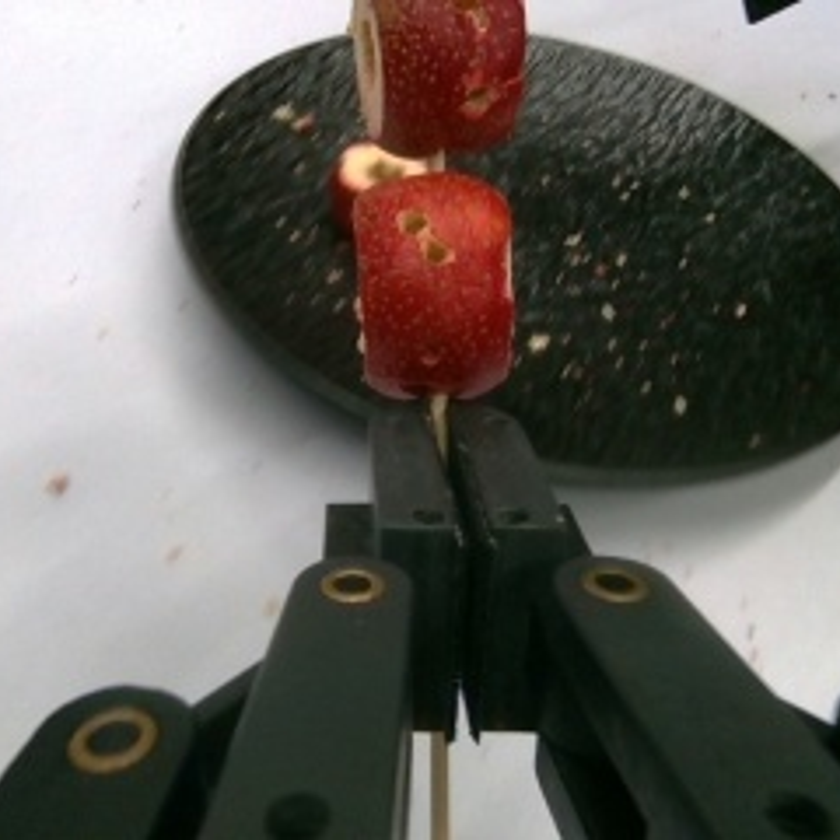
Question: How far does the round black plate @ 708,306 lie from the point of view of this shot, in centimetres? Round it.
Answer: 22

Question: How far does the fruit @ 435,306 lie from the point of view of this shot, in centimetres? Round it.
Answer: 8

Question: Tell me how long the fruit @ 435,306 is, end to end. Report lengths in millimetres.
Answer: 24

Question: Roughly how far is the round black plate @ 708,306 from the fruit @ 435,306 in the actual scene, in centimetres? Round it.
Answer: 17

